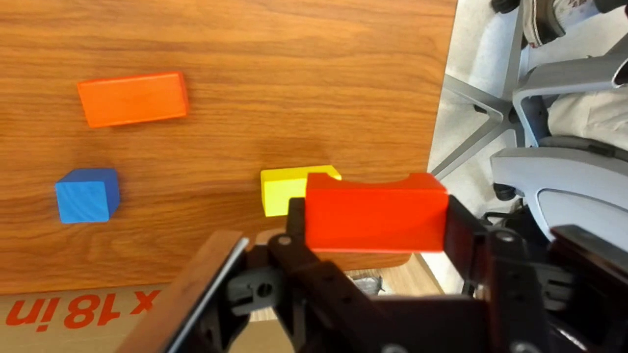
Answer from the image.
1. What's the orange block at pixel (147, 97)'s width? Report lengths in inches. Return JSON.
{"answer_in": 1.1}
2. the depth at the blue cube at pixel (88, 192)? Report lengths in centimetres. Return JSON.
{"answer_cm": 24.0}
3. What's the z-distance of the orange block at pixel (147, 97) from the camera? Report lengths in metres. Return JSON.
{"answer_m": 0.228}
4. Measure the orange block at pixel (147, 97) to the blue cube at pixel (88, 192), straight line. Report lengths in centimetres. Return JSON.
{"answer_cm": 7.6}
